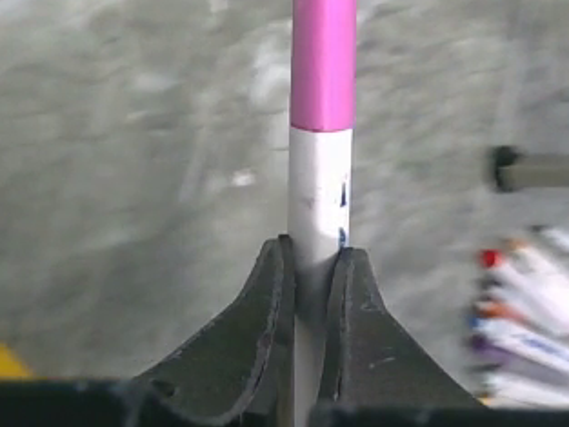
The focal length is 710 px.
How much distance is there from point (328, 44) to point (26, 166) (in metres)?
0.09

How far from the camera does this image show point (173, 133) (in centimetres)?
21.2

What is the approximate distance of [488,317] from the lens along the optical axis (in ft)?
1.07

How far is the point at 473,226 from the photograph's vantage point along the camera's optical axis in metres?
0.32

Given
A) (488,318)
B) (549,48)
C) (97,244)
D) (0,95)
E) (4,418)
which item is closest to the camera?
(4,418)

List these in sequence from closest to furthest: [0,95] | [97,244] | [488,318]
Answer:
[0,95] < [97,244] < [488,318]

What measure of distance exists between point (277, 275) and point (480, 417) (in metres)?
0.09

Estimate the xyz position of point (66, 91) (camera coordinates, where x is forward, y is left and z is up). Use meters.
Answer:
(0.189, 0.056, 0.032)

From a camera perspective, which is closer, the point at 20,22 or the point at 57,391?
the point at 57,391

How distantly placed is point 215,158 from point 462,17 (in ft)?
0.49

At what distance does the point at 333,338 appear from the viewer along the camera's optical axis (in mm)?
97

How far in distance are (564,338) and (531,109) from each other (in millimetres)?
133

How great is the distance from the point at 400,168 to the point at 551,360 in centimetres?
14.2

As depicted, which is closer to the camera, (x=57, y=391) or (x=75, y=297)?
(x=57, y=391)

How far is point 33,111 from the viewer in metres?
0.18

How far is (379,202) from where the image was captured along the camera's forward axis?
27.7cm

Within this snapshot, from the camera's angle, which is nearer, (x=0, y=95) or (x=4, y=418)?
(x=4, y=418)

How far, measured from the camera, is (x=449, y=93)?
0.30m

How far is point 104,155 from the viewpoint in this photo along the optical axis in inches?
7.79

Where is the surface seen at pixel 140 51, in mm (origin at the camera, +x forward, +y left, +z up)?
(202, 40, 46)

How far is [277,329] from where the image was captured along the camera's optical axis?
99 millimetres

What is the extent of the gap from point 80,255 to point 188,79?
6.0cm

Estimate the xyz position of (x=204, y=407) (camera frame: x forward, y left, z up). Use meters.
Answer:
(0.072, 0.008, -0.019)
